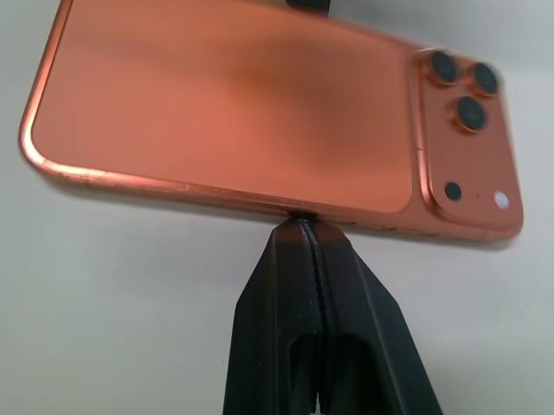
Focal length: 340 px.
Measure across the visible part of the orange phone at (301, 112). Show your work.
Real span ~ 15.2 cm
Endpoints: (38, 73), (510, 144)
Apparent span = sqrt((510 - 38)**2 + (144 - 73)**2) = 477 px
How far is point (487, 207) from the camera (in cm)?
11.3
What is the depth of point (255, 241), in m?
0.092
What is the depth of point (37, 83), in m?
0.085
